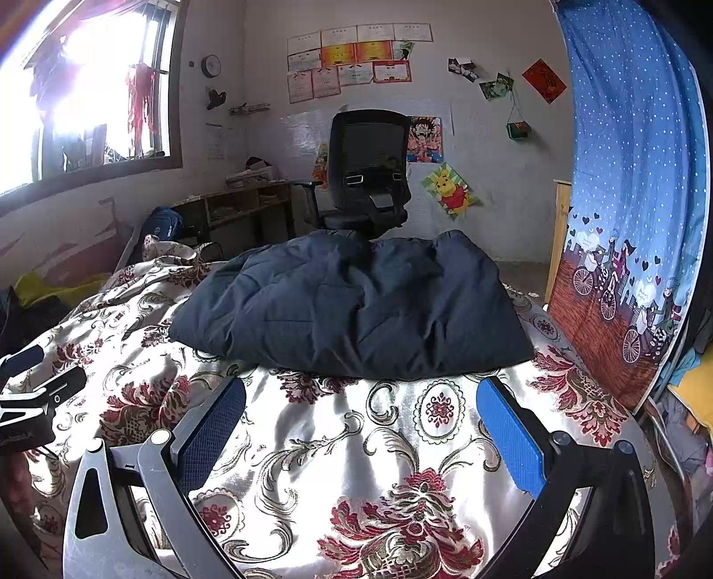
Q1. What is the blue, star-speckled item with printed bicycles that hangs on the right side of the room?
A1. It is a fabric curtain.

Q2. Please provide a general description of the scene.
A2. The photo shows a lived-in bedroom, with a dark folded quilt lying on a bed covered in floral-patterned fabric. Behind the bed are a black chair and a desk, and the walls are decorated with certificates and pictures. Bright light enters through a window on the left, and gripper jaws are visible in the foreground.

Q3. The black office chair at (370,173) to the low wooden desk at (240,205), how far?
A3. roughly 2.4 ft

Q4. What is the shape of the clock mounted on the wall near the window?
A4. The clock is round.

